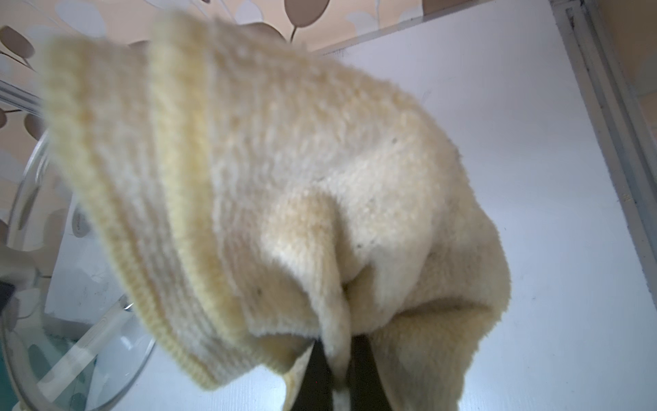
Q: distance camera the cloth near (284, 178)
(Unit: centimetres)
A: The cloth near (284, 178) lies at roughly 5.6 cm from the camera.
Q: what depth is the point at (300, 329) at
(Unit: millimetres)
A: The point at (300, 329) is at a depth of 73 mm.
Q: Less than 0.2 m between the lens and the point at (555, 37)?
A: no
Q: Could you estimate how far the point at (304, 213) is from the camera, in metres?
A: The point at (304, 213) has a depth from the camera of 0.060 m.
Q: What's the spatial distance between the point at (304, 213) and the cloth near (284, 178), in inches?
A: The direct distance between the point at (304, 213) and the cloth near (284, 178) works out to 0.4 in.
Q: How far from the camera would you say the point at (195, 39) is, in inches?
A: Measured from the camera, the point at (195, 39) is 1.7 in away.
